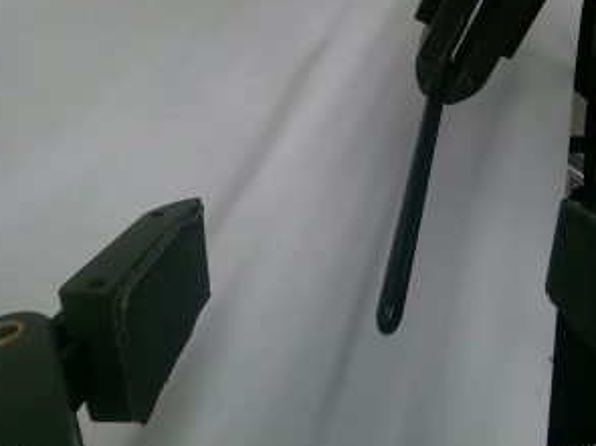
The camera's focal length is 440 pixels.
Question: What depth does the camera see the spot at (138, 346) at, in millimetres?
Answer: Roughly 71 mm.

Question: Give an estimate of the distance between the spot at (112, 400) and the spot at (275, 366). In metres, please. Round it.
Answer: Roughly 0.09 m.

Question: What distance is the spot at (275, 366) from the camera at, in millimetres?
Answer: Roughly 159 mm.

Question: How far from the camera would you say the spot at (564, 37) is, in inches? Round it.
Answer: Roughly 13 in.

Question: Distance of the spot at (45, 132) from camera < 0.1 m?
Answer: No.

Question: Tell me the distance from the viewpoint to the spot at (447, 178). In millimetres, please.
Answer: Roughly 226 mm.

